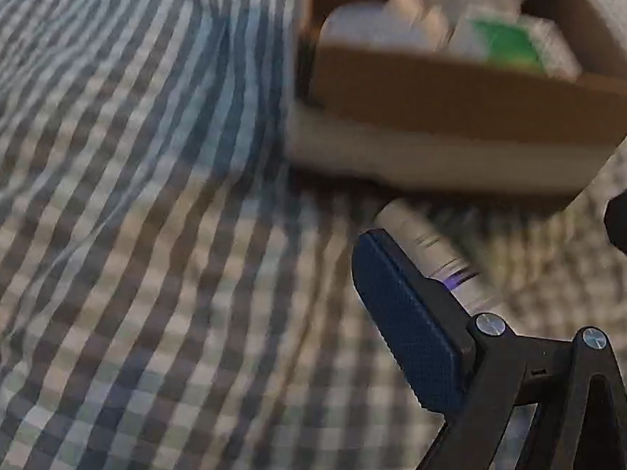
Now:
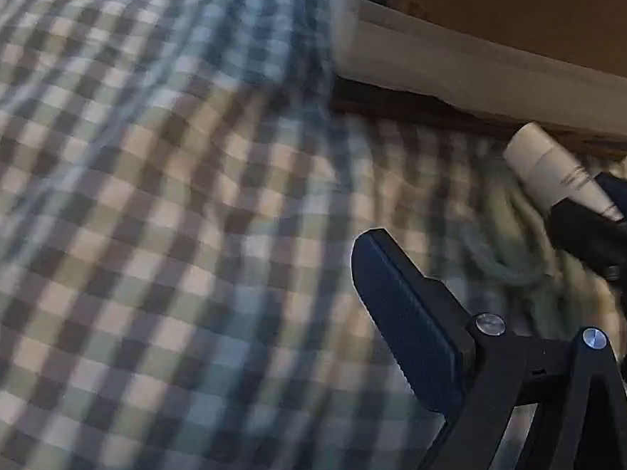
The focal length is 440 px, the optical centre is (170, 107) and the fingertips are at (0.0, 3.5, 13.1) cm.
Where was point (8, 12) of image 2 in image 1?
[22, 111]
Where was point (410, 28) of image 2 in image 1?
[349, 126]
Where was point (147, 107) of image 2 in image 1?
[137, 197]
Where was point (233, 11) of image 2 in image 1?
[208, 109]
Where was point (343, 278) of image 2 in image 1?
[289, 322]
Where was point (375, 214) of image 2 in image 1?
[319, 272]
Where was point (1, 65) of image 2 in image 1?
[19, 157]
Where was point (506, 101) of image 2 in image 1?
[440, 175]
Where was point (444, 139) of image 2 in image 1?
[385, 207]
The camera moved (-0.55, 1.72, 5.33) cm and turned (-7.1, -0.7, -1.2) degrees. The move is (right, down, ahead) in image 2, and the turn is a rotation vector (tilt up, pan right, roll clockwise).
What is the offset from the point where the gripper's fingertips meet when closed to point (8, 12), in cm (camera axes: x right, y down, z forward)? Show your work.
Match in image 1: (22, 111)
Lens distortion: too large to triangulate
Depth by eye ≈ 22.6 cm
Right of the camera ≈ -8.9 cm
Down from the camera ≈ -5.2 cm
From the fingertips = (right, down, depth) - fingertips = (-8.9, -5.2, 22.6) - (0.0, 3.5, 13.1) = (-8.9, -8.7, 9.5) cm
Between the fingers? no
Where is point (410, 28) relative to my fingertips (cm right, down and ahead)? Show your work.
Match in image 1: (349, 126)
Lens distortion: too large to triangulate
Depth by eye ≈ 15.3 cm
Right of the camera ≈ 9.4 cm
Down from the camera ≈ -3.1 cm
From the fingertips = (right, down, depth) - fingertips = (9.4, -3.1, 15.3) - (0.0, 3.5, 13.1) = (9.4, -6.6, 2.2) cm
Between the fingers? no
